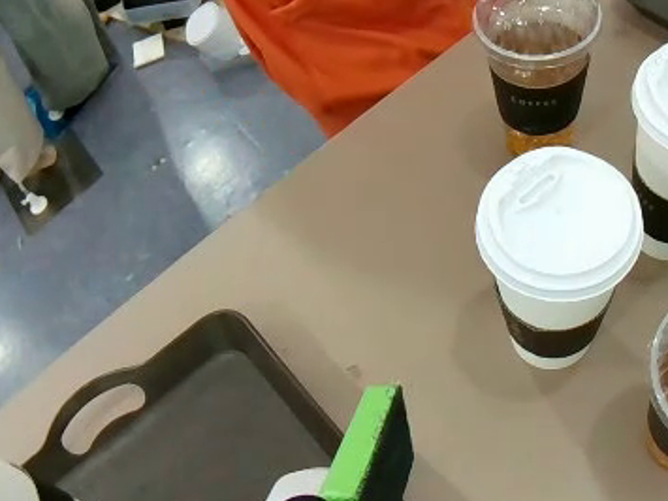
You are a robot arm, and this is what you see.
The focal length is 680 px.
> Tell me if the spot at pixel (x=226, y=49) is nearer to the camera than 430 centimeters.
yes
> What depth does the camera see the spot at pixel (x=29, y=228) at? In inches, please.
~74.7 inches
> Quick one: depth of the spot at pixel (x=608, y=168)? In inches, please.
~13.7 inches
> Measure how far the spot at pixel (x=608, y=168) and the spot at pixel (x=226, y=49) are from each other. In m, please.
~1.750 meters
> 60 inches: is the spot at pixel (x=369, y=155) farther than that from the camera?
no
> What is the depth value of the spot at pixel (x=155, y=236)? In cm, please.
~176.1 centimeters
